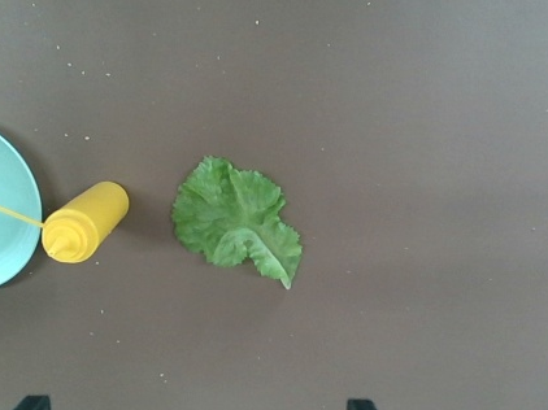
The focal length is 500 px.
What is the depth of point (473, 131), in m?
0.54
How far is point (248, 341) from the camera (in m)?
0.60
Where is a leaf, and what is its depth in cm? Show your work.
Position in the image: (238, 219)
Edge pixels: (175, 195), (301, 241)
Apparent span = sqrt((301 - 175)^2 + (241 - 195)^2) = 134 px
Physical span ≈ 14.9 cm
Depth = focal length * physical span / apparent span = 500 * 14.9 / 134 = 55.6 cm
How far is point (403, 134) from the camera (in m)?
0.54
